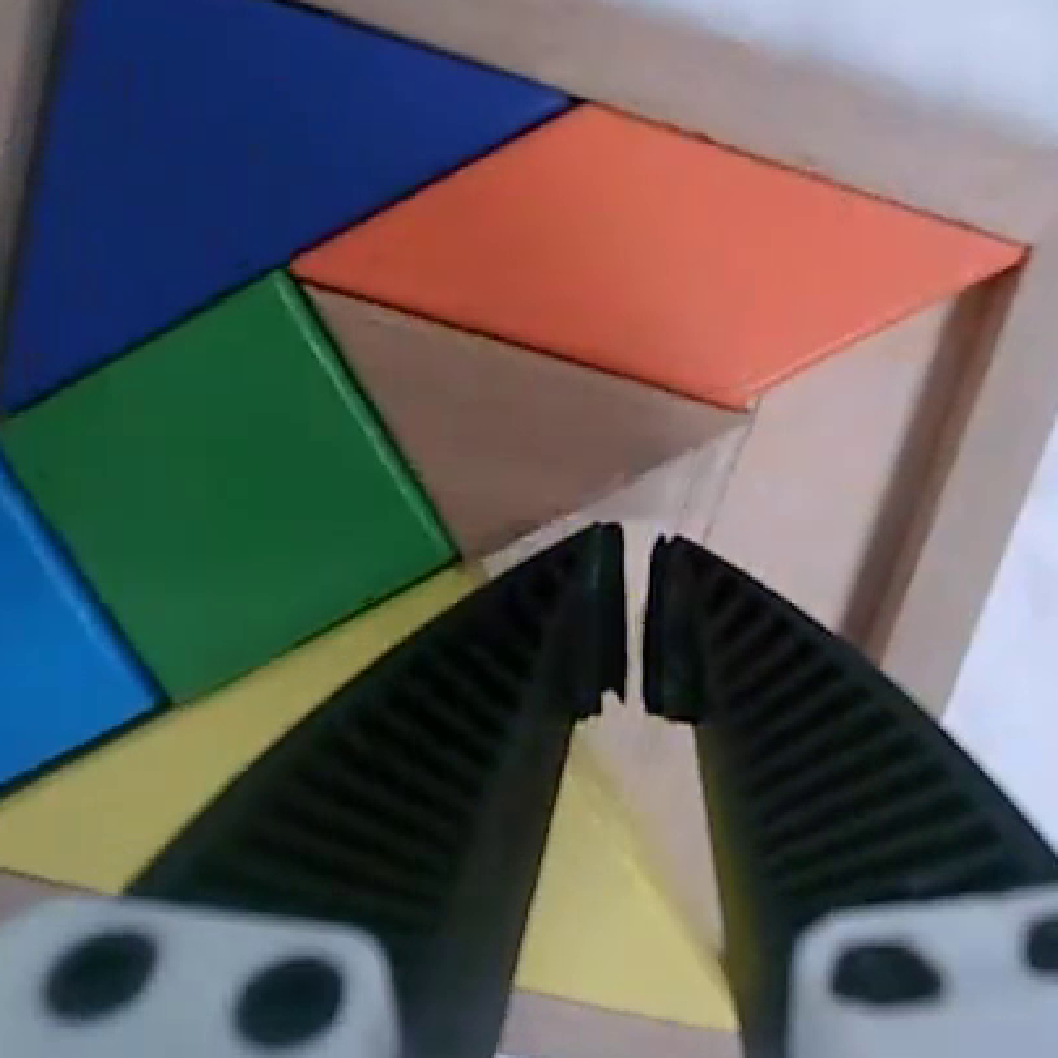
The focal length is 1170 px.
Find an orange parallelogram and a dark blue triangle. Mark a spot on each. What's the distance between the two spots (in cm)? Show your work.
Orange parallelogram: at (657, 252), depth: about 12.6 cm
Dark blue triangle: at (223, 124), depth: about 12.1 cm
Gap across the image: about 4.6 cm
Depth gap = 12.6 - 12.1 = 0.5 cm
Total distance = sqrt(gap across the image^2 + depth gap^2) = sqrt(4.6^2 + 0.5^2) = 4.6 cm
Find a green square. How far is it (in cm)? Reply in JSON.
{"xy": [223, 479], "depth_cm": 12.9}
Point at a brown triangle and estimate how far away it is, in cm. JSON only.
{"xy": [526, 424], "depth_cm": 12.9}
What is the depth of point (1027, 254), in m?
0.131
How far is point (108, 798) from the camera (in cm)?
13.7
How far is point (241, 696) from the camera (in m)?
0.135
